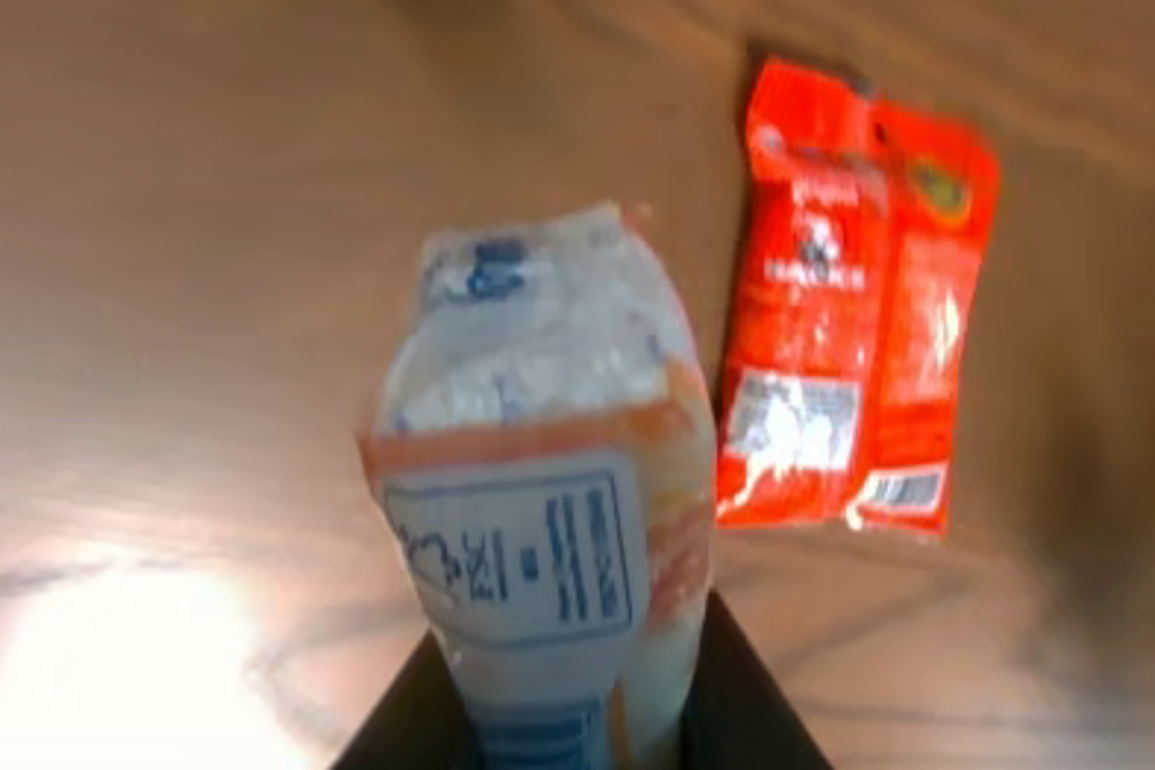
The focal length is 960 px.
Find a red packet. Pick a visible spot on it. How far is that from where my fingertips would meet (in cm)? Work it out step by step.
Where the fingertips would meet: pixel (556, 639), depth ≈ 9.5 cm
Red packet: pixel (874, 171), depth ≈ 33.1 cm
Forward = object depth - fingertip depth = 33.1 - 9.5 = 23.6 cm
Right of the fingertips ≈ 10.8 cm
Down from the fingertips ≈ -7.9 cm
Distance = sqrt(forward^2 + right^2 + down^2) = sqrt(23.6^2 + 10.8^2 + (-7.9)^2) = 27.1 cm
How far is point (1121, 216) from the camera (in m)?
0.418
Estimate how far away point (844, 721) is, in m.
0.394
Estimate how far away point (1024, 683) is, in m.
0.433
